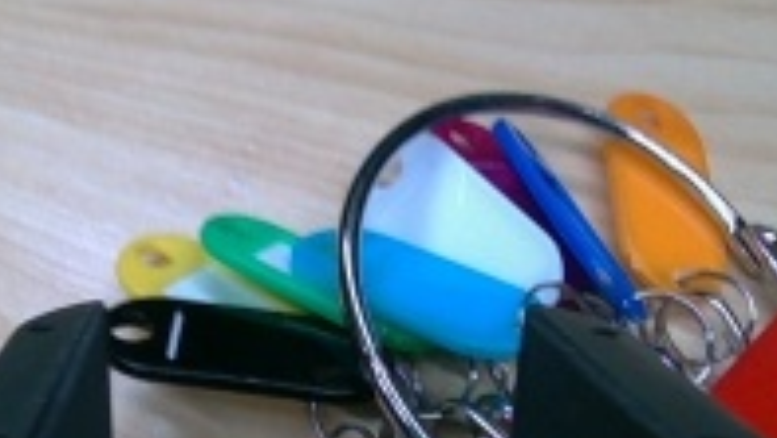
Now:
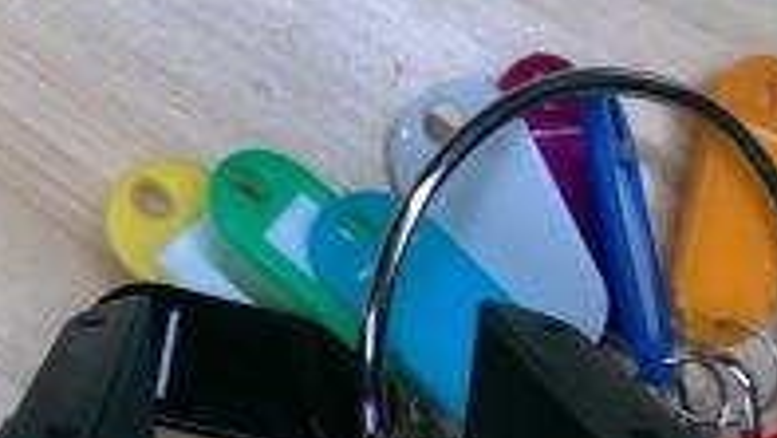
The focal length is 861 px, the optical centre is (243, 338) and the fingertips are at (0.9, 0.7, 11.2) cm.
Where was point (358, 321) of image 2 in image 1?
[341, 300]
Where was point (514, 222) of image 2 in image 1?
[463, 219]
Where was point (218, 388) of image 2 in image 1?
[225, 353]
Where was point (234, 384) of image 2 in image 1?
[239, 350]
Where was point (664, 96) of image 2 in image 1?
[556, 113]
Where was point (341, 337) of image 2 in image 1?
[332, 319]
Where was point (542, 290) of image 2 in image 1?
[505, 263]
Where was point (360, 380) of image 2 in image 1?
[357, 350]
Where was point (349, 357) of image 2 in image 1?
[343, 335]
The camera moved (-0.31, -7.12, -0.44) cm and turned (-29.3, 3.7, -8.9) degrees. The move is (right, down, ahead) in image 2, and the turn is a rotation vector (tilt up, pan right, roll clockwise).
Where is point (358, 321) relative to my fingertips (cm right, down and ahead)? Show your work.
In image 1: (341, 300)
Lens distortion: small
Corrected for the turn = (341, 300) rotated by (29.3, -3.7, 8.9) degrees = (340, -177)
Shift in y = -177 - 321 = -498 px
Pixels from centre = -177 - 338 = -515 px
Depth = (focal length * move down - pixels from centre * move ahead) / shift = (861 * (-7.12) - (-515) * (-0.44)) / (-498) = (-6130.32 - 226.6) / (-498) = -6356.92 / (-498) = 12.8 cm
Right of the camera = (x - centre x) * depth / focal length = (358 - 243) * 12.8 / 861 = 1.7 cm
Down from the camera = (y - centre y) * depth / focal length = (321 - 338) * 12.8 / 861 = -0.3 cm
Offset = (right, down, depth) - fingertips = (1.7, -0.3, 12.8) - (0.9, 0.7, 11.2) = (0.8, -1.0, 1.6) cm
Is that point where the fingertips would close? no
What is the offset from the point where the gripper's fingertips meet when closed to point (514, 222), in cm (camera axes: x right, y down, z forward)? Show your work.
In image 1: (463, 219)
Lens distortion: small
Corrected for the turn = (463, 219) rotated by (29.3, -3.7, 8.9) degrees = (505, -261)
Shift in y = -261 - 222 = -483 px
Pixels from centre = -261 - 338 = -599 px
Depth = (focal length * move down - pixels from centre * move ahead) / shift = (861 * (-7.12) - (-599) * (-0.44)) / (-483) = (-6130.32 - 263.56) / (-483) = -6393.88 / (-483) = 13.2 cm
Right of the camera = (x - centre x) * depth / focal length = (514 - 243) * 13.2 / 861 = 4.2 cm
Down from the camera = (y - centre y) * depth / focal length = (222 - 338) * 13.2 / 861 = -1.8 cm
Offset = (right, down, depth) - fingertips = (4.2, -1.8, 13.2) - (0.9, 0.7, 11.2) = (3.3, -2.5, 2.0) cm
Is that point where the fingertips would close? no
